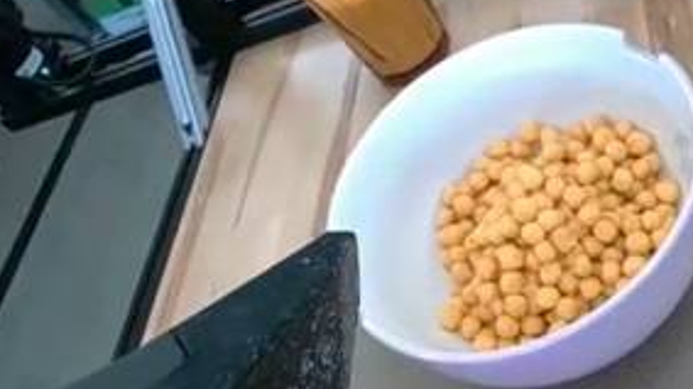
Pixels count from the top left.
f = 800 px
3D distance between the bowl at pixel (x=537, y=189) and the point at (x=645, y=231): 2.3 inches
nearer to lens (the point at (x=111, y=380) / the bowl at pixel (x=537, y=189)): The point at (x=111, y=380)
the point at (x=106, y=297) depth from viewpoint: 87.7 inches
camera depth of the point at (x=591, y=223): 14.4 inches
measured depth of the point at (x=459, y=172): 17.4 inches
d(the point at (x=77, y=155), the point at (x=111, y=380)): 112.6 inches
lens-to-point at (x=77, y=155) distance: 110.0 inches
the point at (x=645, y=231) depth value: 14.0 inches
